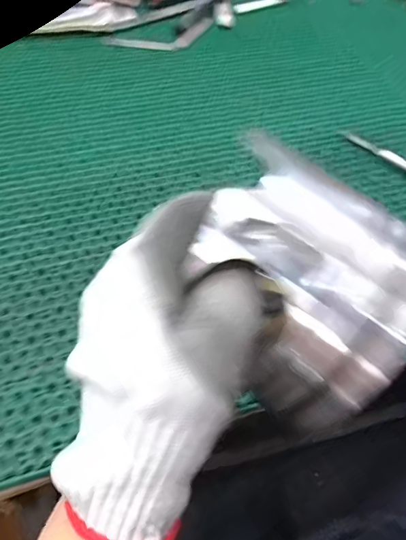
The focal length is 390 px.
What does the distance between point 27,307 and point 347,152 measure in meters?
0.369

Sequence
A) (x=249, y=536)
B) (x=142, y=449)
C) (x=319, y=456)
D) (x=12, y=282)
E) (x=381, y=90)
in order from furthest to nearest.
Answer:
1. (x=381, y=90)
2. (x=319, y=456)
3. (x=249, y=536)
4. (x=12, y=282)
5. (x=142, y=449)

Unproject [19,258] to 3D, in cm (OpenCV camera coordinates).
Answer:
(-16.2, -1.0, 34.6)

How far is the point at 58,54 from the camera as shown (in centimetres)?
51.7

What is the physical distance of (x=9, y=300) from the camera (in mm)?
324

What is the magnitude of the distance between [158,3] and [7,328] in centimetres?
55.6

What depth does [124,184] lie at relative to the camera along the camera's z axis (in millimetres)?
404

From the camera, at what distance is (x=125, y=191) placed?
1.307 feet

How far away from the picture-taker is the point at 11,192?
1.281 feet

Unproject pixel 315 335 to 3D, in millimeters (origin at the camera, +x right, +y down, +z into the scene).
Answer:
(49, 29, 172)

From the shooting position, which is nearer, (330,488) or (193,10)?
(330,488)

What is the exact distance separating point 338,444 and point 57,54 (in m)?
0.598

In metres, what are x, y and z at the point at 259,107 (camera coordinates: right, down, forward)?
(0.072, -0.206, 0.494)

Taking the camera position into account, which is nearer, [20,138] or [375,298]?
[375,298]

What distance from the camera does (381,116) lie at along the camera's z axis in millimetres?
486

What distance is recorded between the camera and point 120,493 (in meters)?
0.137

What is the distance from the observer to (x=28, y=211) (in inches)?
14.80

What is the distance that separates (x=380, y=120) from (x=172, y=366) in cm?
47.0

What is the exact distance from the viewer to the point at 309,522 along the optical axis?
1.348 feet

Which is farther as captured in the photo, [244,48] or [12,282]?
[244,48]

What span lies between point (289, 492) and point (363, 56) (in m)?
0.603

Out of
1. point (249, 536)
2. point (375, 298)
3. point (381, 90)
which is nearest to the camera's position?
point (375, 298)

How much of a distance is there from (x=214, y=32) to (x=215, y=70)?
9.8cm
